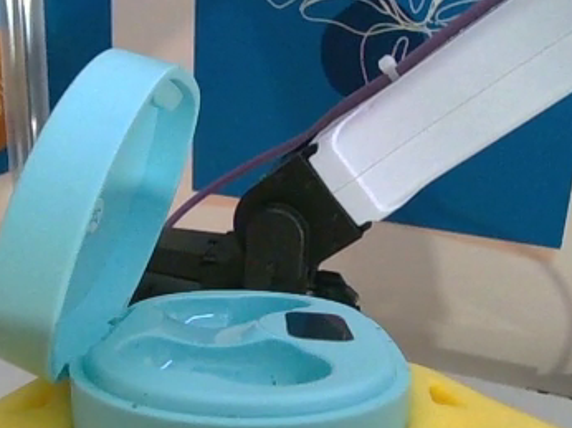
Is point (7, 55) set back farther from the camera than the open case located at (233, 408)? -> yes
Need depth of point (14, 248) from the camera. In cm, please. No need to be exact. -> Relative to the camera, point (14, 248) sits at a depth of 7 cm.
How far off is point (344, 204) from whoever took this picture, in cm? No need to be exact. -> From the viewpoint of this photo, point (344, 204) is 35 cm away.
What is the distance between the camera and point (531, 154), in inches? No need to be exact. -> The depth of point (531, 154) is 26 in.
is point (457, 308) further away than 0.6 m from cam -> yes
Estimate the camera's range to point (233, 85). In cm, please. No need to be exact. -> Seen from the camera, point (233, 85) lies at a depth of 74 cm.
